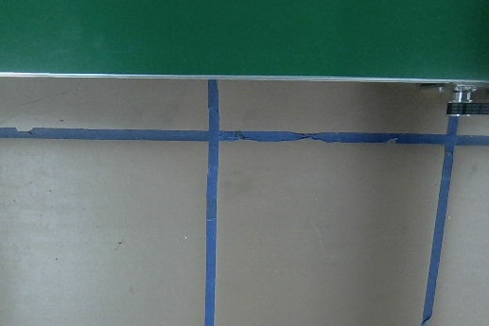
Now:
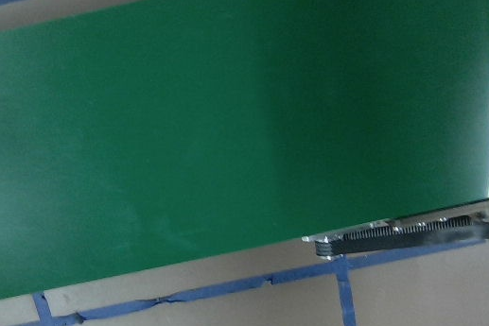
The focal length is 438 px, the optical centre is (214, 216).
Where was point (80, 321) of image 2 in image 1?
[240, 139]
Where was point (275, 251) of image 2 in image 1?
[406, 116]
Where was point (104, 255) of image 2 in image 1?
[318, 59]
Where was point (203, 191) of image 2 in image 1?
[402, 27]
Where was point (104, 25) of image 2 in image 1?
out of view
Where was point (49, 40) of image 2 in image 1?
out of view
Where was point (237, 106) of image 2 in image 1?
out of view
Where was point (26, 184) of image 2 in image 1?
out of view
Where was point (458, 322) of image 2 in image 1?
out of view
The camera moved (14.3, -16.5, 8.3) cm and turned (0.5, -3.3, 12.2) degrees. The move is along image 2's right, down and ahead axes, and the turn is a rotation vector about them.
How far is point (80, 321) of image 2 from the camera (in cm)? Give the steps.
Match in image 1: (240, 139)
Lens distortion: small
With the camera's turn undone = (240, 139) rotated by (-0.5, 3.3, -12.2) degrees = (249, 136)
Shift in y = 136 − 321 = -185 px
Pixels from centre = 136 − 216 = -80 px
Depth = (focal length × move down − pixels from centre × move ahead) ÷ shift = (438 × (-16.5) − (-80) × 8.3) ÷ (-185) = (-7227 − (-664)) ÷ (-185) = -6563 ÷ (-185) = 35.5 cm
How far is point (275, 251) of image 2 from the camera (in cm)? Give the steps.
Match in image 1: (406, 116)
Lens distortion: small
With the camera's turn undone = (406, 116) rotated by (-0.5, 3.3, -12.2) degrees = (410, 76)
Shift in y = 76 − 251 = -175 px
Pixels from centre = 76 − 216 = -140 px
Depth = (focal length × move down − pixels from centre × move ahead) ÷ shift = (438 × (-16.5) − (-140) × 8.3) ÷ (-175) = (-7227 − (-1162)) ÷ (-175) = -6065 ÷ (-175) = 34.7 cm
